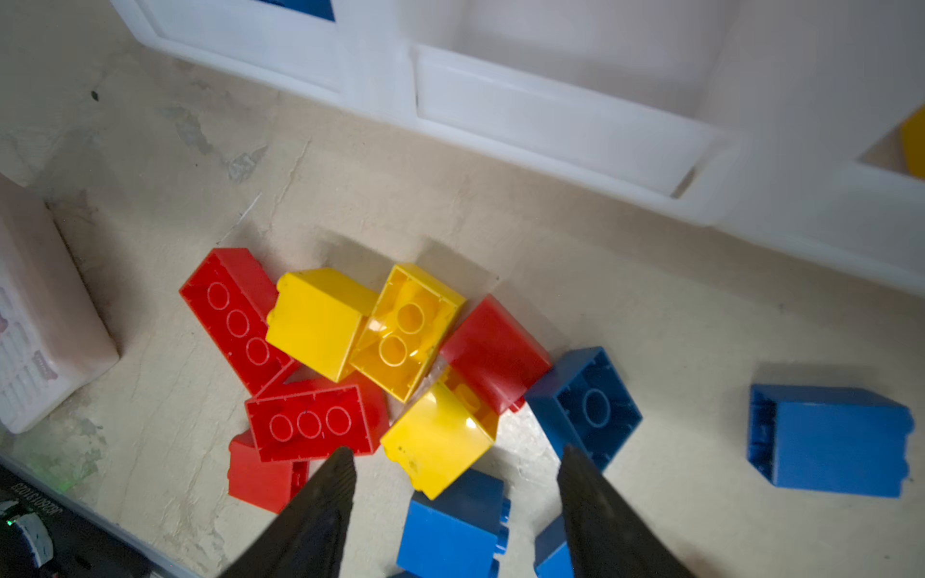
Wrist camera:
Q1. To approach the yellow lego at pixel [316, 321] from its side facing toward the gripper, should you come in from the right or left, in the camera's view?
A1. Right.

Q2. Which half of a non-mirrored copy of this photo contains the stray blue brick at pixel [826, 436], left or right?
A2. Right.

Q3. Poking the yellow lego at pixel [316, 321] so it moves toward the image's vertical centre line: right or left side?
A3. Left.

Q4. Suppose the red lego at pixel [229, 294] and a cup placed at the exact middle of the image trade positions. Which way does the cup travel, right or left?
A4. Left.

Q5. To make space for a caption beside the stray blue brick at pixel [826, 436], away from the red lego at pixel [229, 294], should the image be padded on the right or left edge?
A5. Right.

